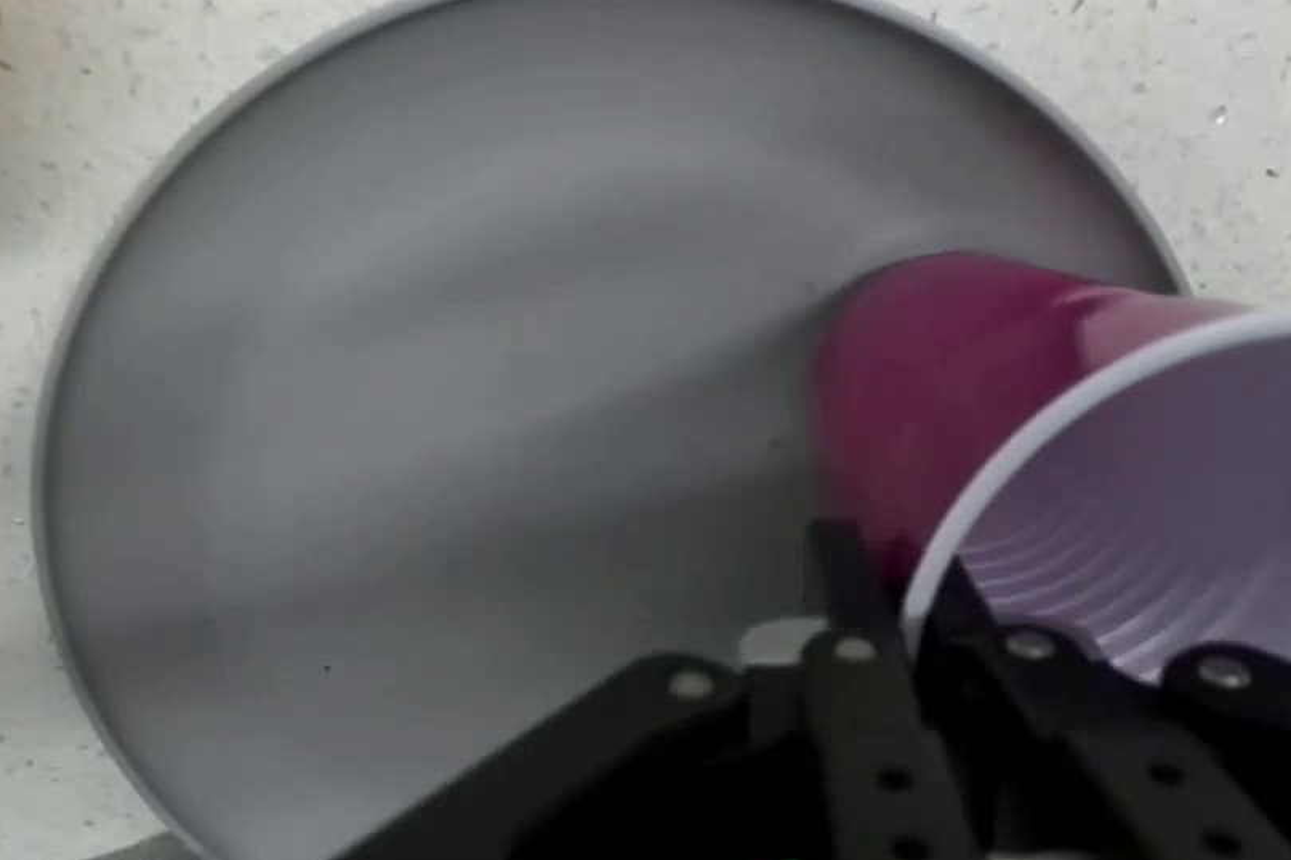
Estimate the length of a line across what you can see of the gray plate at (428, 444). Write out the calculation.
Actual size ≈ 23.4 cm
Edge pixels: (72, 670), (952, 39)
Apparent size = sqrt((952 - 72)^2 + (670 - 39)^2) = 1083 px
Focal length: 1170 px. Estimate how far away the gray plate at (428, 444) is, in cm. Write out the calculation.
Depth = focal length * actual size / apparent size = 1170 * 23.4 / 1083 = 25.3 cm
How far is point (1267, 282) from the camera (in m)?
0.259
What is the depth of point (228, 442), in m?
0.258
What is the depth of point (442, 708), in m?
0.292
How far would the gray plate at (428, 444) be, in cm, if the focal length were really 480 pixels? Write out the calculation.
Depth = focal length * actual size / apparent size = 480 * 23.4 / 1083 = 10.4 cm
